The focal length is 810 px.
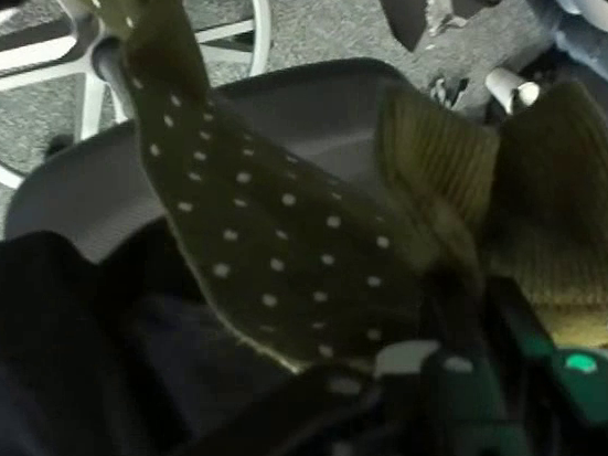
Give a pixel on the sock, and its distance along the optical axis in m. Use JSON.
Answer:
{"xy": [268, 228], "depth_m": 0.178}

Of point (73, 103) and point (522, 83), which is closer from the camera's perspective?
point (73, 103)

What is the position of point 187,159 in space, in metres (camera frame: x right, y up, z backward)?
(-0.027, 0.016, -0.186)

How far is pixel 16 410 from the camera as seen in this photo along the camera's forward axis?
1.285 ft

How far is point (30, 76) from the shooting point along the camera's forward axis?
1.238 metres

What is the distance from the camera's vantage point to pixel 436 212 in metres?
0.170

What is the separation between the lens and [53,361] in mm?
394

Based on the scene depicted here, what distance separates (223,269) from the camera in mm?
175

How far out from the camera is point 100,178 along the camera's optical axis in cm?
70.7

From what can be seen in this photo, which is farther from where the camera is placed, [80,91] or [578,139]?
[80,91]

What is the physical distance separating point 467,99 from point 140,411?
1.758m

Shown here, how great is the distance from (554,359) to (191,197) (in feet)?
0.290

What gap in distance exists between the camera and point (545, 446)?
0.131m

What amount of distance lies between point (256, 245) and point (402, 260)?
1.25 inches

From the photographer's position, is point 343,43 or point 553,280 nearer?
point 553,280

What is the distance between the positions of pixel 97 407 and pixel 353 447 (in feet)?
0.945

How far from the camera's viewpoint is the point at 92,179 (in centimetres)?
70.9

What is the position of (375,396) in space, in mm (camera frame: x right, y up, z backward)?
(11, -25, -121)
